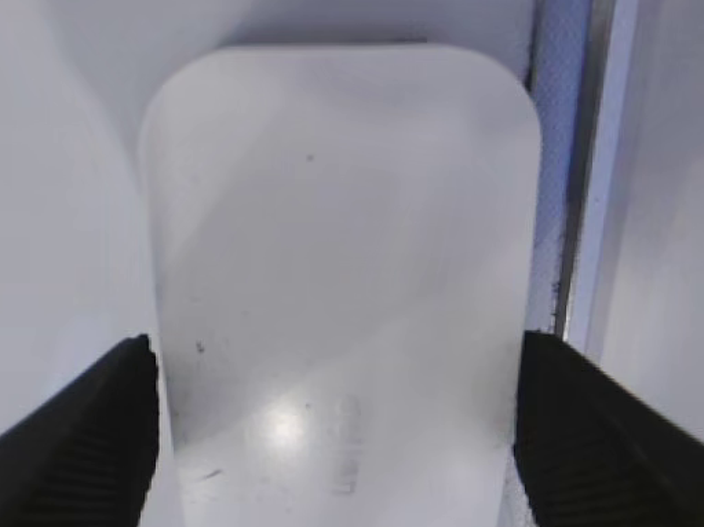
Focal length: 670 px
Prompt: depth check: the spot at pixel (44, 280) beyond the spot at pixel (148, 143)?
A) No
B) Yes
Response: B)

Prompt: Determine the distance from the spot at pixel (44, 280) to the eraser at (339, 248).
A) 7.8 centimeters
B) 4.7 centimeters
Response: A)

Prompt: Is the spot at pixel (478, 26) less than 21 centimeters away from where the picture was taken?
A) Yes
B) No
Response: A)

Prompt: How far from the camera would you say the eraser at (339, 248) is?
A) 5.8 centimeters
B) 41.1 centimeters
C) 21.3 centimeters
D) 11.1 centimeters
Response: D)

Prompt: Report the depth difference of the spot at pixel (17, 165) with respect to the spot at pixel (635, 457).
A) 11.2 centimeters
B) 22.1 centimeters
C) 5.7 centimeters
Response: C)

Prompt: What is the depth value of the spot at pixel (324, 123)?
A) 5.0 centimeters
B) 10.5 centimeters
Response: B)

